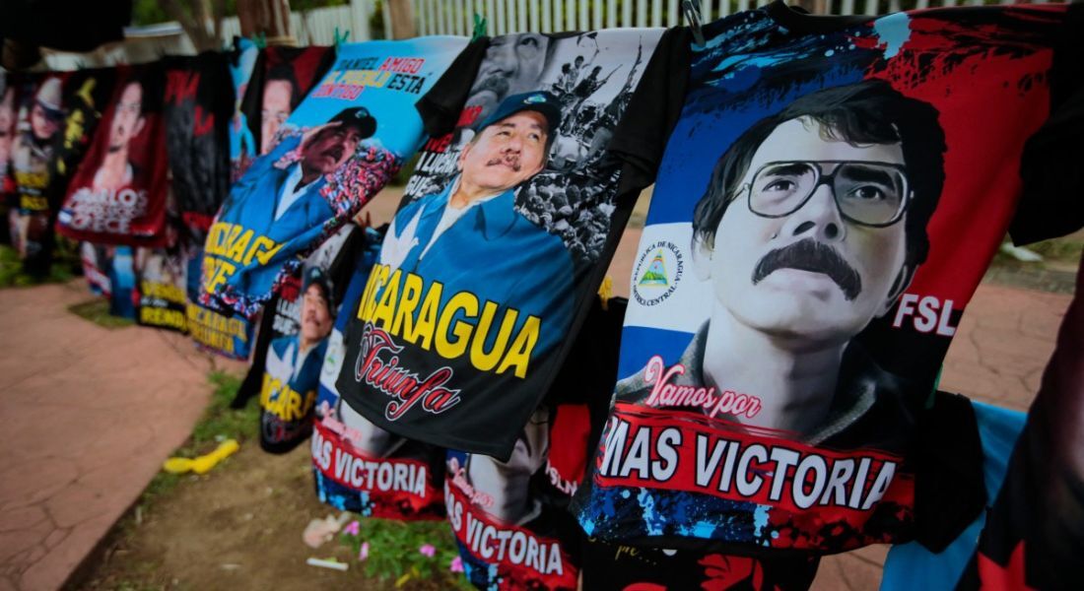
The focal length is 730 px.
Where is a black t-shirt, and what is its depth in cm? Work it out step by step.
Position in the image: (498, 237)
Edge pixels: (420, 439), (585, 32)
Size in the image = √((585 − 420)² + (439 − 32)²) = 439 px
Physical size ≈ 57.8 cm
Depth = focal length × physical size / size in the image = 730 × 57.8 / 439 = 96.1 cm
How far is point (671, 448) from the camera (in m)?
0.80
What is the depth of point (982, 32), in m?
0.75
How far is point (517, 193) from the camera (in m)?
0.96
